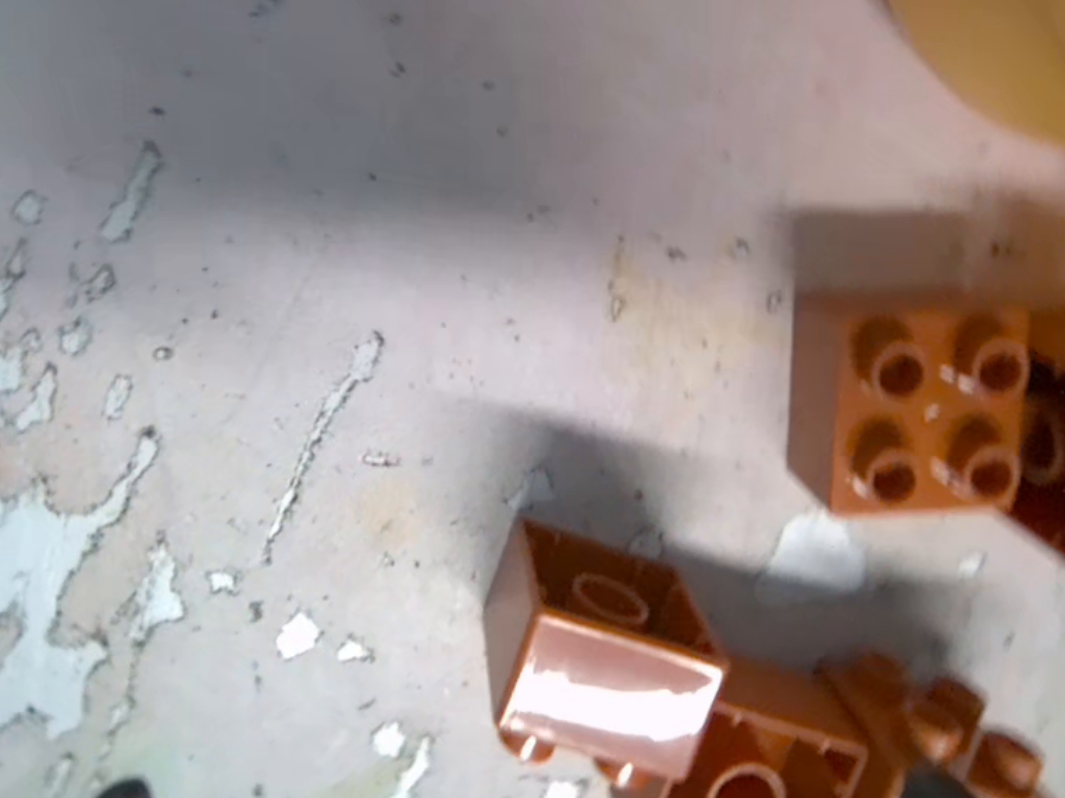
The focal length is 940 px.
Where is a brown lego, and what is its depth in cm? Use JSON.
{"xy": [599, 642], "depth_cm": 13.7}
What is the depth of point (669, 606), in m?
0.16
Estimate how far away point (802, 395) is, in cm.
16.0
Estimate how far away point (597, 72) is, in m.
0.15
